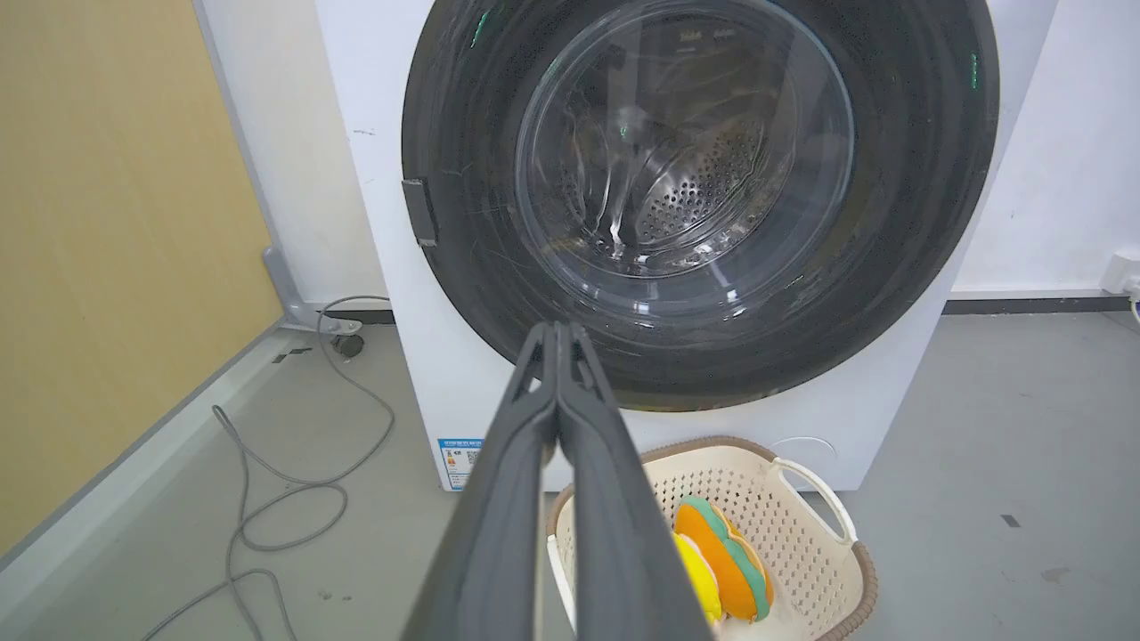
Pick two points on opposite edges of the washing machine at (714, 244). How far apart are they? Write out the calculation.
Physical span ≈ 54.4 cm
Edges: (376, 244), (964, 244)
Span in the image = 964 − 376 = 588 px
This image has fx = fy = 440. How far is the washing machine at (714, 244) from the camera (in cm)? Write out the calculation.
Distance from the camera = focal length × physical span ÷ span in the image = 440 × 54.4 ÷ 588 = 40.7 cm
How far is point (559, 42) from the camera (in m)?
0.362
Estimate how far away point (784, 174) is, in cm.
42.9
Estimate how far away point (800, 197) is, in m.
0.434
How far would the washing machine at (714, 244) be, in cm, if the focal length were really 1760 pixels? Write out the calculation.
Distance from the camera = focal length × physical span ÷ span in the image = 1760 × 54.4 ÷ 588 = 162.8 cm
